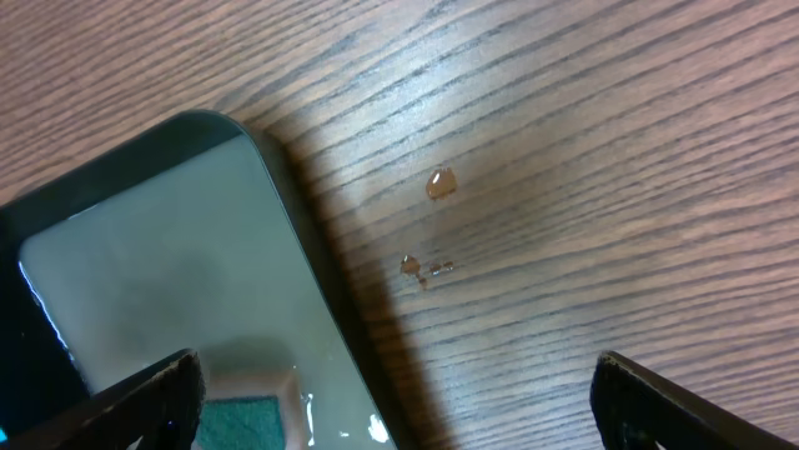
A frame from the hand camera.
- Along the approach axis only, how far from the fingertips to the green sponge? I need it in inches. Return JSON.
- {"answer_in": 2.5}
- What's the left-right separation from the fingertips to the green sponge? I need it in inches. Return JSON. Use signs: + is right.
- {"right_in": -2.9}
